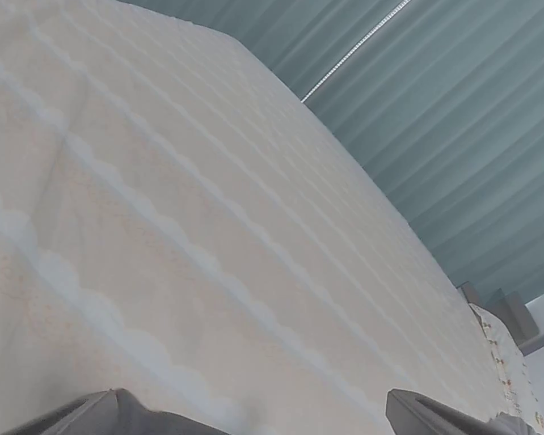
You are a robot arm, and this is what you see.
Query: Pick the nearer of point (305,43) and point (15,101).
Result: point (15,101)
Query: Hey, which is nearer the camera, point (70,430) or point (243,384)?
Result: point (70,430)
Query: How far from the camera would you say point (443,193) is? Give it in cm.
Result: 133.7
